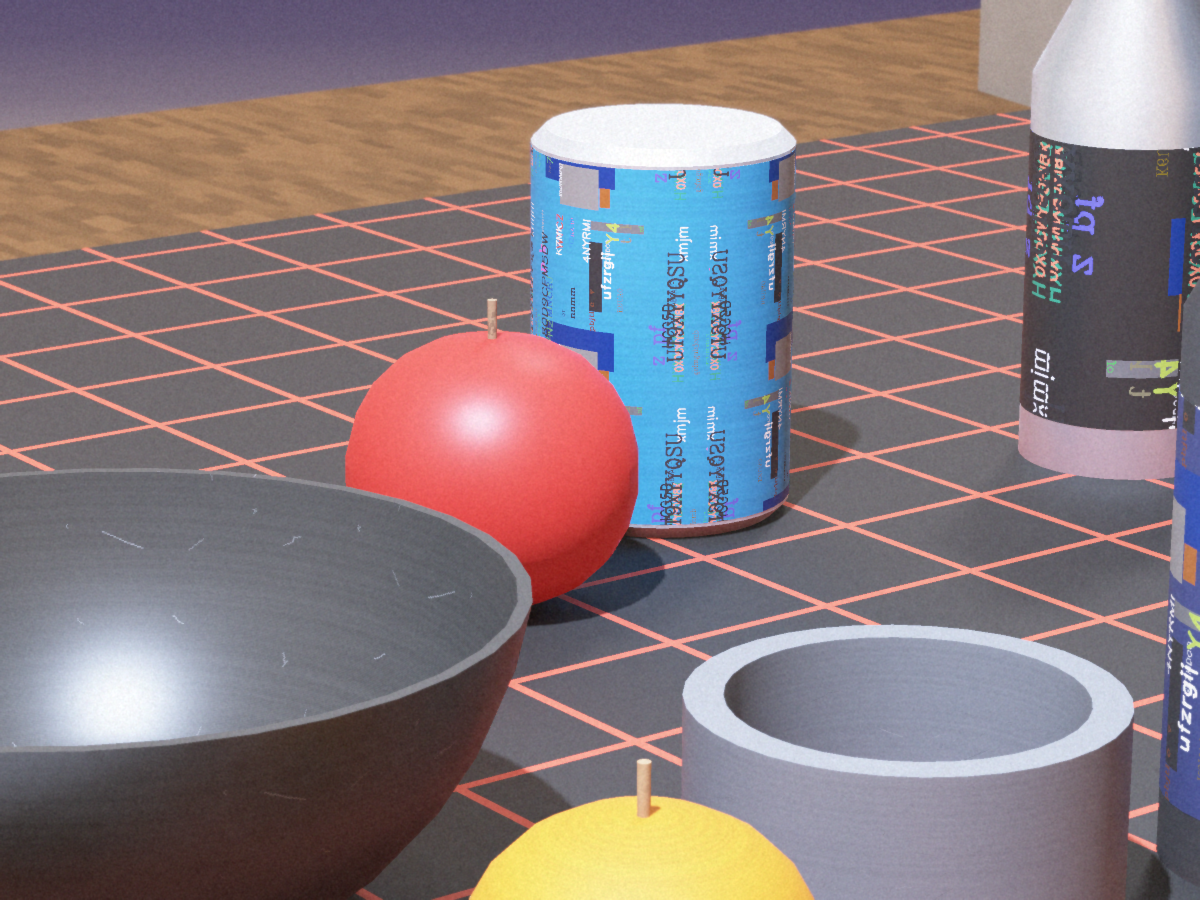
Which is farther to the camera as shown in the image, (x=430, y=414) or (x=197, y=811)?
(x=430, y=414)

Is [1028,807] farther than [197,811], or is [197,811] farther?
[1028,807]

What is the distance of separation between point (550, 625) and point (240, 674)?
14.2 cm

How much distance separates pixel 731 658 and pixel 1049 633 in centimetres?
18.8

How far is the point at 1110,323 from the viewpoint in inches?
42.29

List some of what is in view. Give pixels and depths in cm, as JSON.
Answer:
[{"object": "can", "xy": [676, 296], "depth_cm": 100.5}]

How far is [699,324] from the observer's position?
3.309 ft

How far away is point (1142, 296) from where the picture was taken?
42.16 inches

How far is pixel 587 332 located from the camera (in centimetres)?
101.5

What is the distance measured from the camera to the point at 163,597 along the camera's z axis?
33.02 inches

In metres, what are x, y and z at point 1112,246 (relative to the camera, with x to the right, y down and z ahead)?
(0.148, -0.059, 1.068)

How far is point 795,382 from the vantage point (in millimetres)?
1191

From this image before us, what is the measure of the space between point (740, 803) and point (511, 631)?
0.06 meters

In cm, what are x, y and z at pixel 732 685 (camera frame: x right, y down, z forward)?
(2.8, 4.9, 77.5)

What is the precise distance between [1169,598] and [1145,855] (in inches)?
2.30

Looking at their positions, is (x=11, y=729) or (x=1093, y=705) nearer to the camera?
(x=1093, y=705)

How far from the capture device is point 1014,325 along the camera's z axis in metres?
1.27

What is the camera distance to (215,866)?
0.69m
